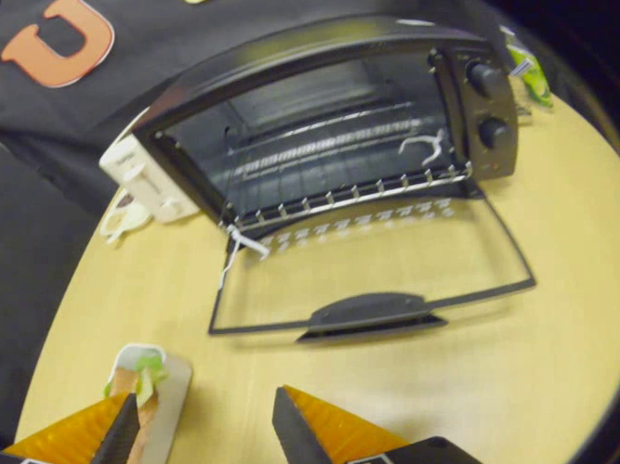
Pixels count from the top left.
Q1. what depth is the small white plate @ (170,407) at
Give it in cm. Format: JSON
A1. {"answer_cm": 19.4}

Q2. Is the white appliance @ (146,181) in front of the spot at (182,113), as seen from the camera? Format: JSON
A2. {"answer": false}

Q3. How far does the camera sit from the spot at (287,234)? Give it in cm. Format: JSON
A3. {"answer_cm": 32.1}

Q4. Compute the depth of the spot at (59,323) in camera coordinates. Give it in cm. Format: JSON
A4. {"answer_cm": 34.7}

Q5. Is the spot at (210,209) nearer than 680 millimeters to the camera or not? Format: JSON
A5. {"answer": true}

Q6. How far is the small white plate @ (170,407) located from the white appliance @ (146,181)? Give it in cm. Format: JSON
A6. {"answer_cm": 30.5}

